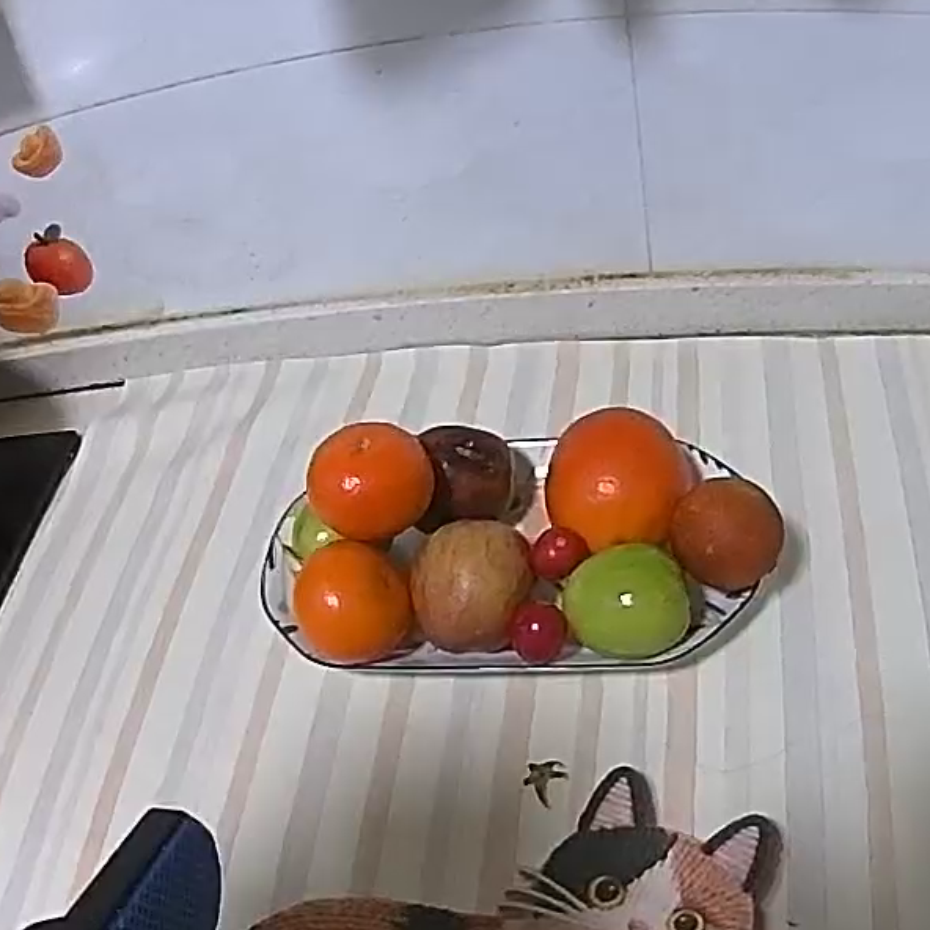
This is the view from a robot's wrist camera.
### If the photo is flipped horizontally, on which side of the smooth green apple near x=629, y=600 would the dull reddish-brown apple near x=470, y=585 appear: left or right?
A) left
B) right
B) right

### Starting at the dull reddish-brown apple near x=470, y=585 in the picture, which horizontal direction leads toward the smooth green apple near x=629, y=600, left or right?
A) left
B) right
B) right

